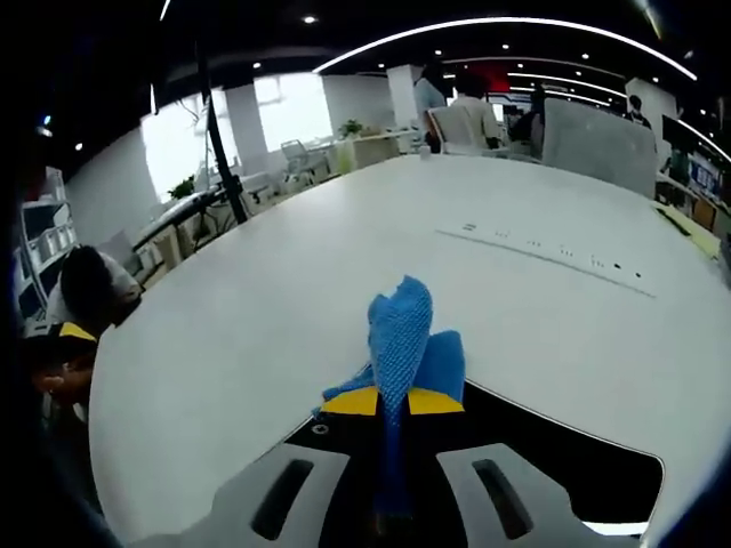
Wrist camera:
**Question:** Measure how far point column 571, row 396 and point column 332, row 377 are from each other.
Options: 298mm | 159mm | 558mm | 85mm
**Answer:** 159mm

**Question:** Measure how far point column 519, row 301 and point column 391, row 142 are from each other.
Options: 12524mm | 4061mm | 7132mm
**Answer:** 4061mm

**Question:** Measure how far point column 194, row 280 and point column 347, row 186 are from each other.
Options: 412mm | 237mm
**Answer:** 412mm

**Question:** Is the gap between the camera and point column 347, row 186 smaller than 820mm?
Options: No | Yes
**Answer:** Yes

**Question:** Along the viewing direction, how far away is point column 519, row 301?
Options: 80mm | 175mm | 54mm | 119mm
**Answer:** 175mm

